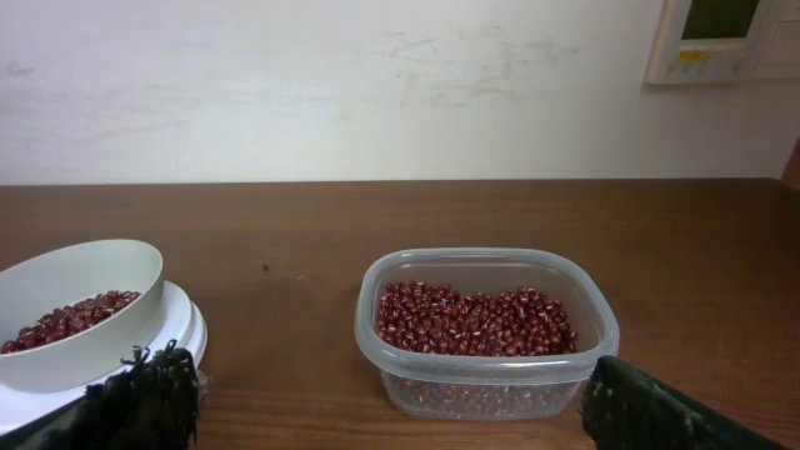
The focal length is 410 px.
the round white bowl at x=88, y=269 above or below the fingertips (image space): above
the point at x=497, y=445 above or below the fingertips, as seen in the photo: below
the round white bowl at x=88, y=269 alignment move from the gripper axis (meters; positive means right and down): (-0.245, 0.093)
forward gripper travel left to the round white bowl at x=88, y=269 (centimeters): 20.0
